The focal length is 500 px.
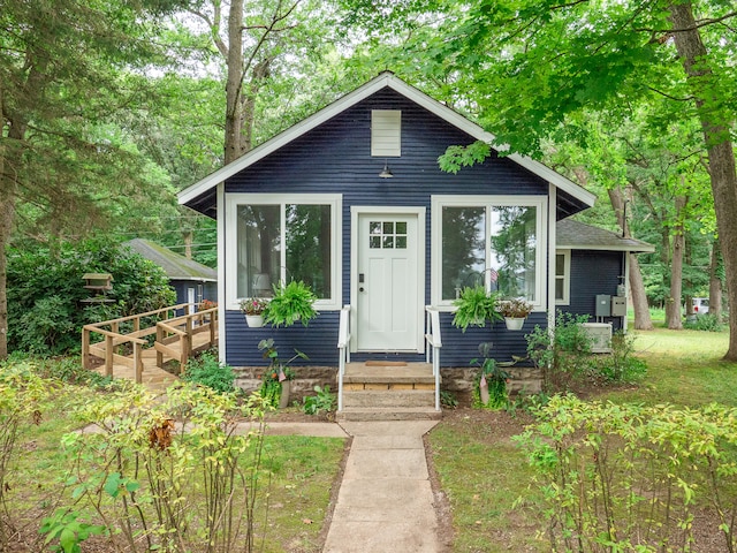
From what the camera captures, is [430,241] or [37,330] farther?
[37,330]

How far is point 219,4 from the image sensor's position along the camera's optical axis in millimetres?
12742

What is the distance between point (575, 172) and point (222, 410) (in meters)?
21.7

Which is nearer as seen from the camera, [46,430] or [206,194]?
[46,430]

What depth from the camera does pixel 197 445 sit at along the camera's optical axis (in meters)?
2.47

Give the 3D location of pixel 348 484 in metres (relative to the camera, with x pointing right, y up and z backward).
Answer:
(-0.17, -1.78, -4.28)

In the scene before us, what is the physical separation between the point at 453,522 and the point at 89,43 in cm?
947

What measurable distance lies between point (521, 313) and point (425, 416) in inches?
78.8

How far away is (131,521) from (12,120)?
934cm

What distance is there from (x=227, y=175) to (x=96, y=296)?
523 cm

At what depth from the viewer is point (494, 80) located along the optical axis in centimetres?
757

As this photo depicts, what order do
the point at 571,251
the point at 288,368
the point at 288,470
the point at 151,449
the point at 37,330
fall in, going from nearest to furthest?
the point at 151,449 → the point at 288,470 → the point at 288,368 → the point at 37,330 → the point at 571,251

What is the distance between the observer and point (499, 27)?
606 centimetres

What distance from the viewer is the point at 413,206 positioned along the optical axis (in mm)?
7371

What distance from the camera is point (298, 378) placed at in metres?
7.29

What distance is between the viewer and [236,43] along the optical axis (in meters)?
12.0

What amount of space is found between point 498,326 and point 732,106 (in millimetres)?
4154

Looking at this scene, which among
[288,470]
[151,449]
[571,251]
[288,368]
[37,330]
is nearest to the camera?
[151,449]

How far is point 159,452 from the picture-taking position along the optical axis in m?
2.33

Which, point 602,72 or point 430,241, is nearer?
point 602,72

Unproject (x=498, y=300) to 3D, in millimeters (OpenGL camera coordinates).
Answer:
(1851, -337, -7121)

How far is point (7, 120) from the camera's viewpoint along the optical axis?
9.58 meters

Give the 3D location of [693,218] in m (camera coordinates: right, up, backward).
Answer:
(12.83, 2.29, -19.66)
